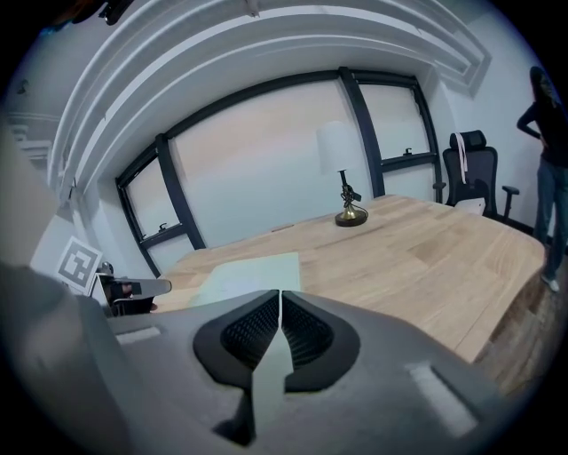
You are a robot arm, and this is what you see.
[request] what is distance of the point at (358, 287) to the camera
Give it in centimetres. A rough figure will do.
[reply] approx. 22 cm
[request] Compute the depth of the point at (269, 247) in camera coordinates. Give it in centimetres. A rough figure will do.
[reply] approx. 51 cm
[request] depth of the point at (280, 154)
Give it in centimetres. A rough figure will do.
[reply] approx. 90 cm
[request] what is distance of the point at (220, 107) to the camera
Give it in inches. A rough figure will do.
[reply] approx. 30 in
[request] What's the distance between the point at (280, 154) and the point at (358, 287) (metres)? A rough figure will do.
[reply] approx. 0.95 m
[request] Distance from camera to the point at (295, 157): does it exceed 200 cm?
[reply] no
